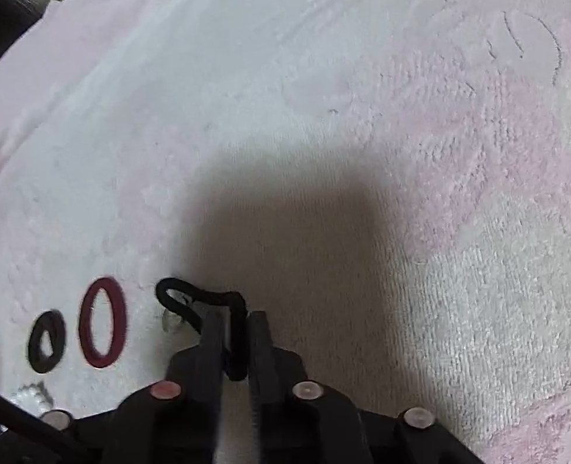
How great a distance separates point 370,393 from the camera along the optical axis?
116 mm

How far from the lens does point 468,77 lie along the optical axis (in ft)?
0.478

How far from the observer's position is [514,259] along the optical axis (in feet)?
0.367

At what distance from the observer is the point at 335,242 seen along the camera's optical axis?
145mm

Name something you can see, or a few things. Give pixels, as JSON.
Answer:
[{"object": "black cord", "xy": [201, 299]}]

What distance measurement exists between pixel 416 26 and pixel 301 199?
0.396ft

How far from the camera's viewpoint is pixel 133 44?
325mm

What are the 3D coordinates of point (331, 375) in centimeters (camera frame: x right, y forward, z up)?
(1.8, 12.5, -5.2)

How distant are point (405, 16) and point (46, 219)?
31.4 cm

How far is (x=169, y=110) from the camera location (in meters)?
0.229

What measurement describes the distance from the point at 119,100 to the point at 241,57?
0.430 feet

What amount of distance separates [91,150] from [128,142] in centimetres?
5.3

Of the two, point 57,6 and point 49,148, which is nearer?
point 49,148

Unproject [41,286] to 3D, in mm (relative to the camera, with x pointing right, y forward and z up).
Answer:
(-187, 231, -44)

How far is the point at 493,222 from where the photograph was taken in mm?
120

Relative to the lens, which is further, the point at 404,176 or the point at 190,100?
the point at 190,100

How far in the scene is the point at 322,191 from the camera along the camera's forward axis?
0.513 feet
